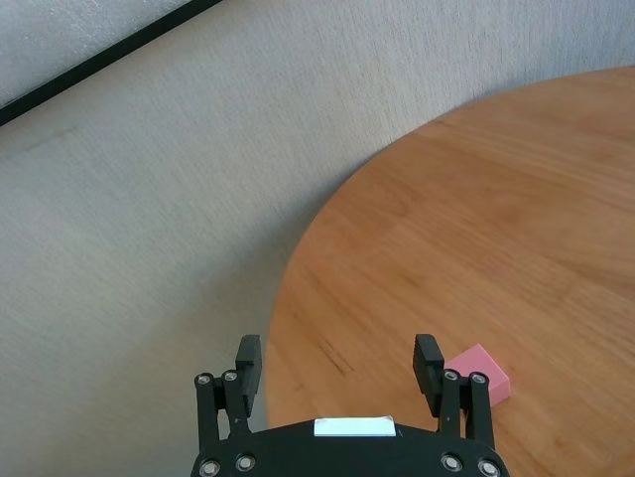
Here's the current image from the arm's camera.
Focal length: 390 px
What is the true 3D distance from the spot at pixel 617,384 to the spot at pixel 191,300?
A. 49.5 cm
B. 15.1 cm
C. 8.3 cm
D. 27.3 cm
A
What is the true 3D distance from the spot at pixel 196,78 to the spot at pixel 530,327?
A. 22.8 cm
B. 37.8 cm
B
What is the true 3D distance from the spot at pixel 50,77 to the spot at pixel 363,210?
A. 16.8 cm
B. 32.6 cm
B
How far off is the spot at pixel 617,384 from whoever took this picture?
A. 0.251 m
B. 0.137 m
A
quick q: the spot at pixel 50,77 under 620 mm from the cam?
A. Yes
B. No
A
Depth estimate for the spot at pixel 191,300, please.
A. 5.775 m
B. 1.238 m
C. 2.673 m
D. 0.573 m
D
